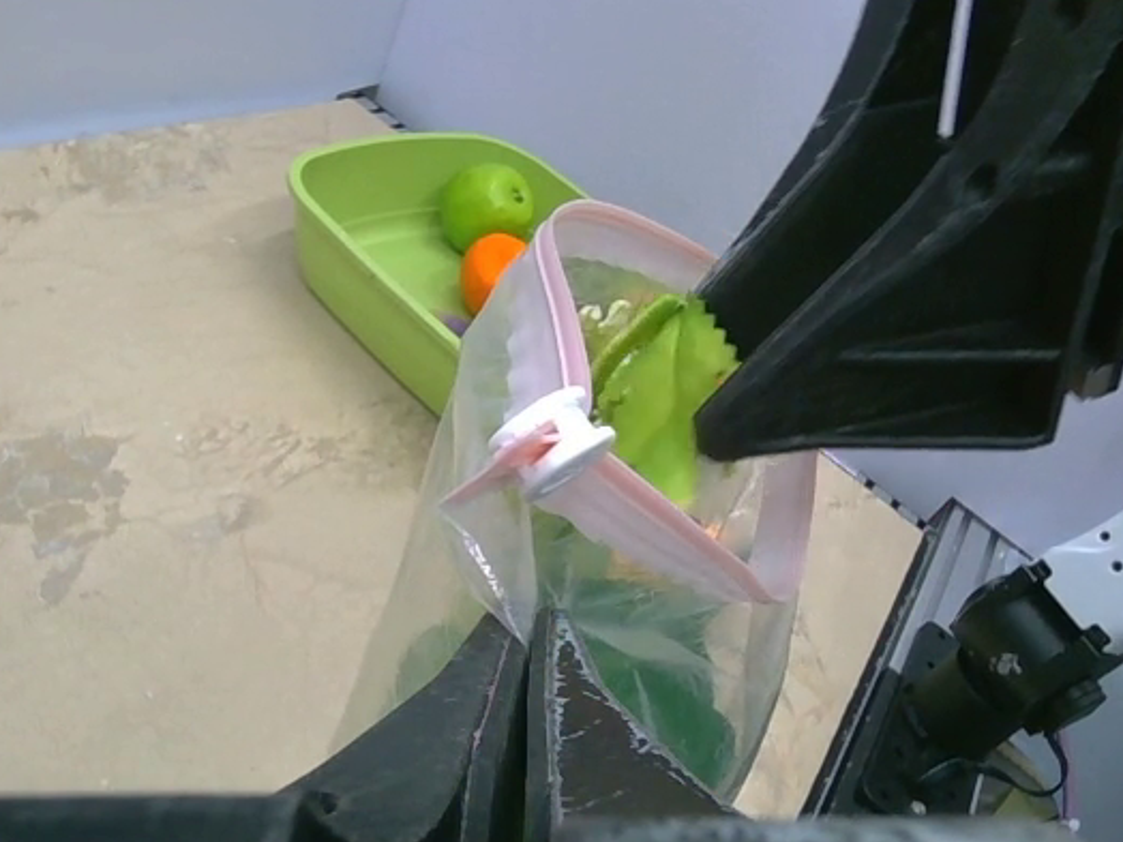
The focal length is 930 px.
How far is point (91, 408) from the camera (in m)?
0.528
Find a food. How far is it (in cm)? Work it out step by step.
Position in the image: (489, 206)
Endpoints: (441, 216), (531, 193)
Apparent size = sqrt((531 - 441)^2 + (216 - 193)^2) = 93 px
True size: about 7.7 cm
Distance from the camera = focal length * true size / apparent size = 930 * 7.7 / 93 = 77.0 cm
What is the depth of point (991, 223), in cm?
18.9
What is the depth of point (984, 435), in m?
0.210
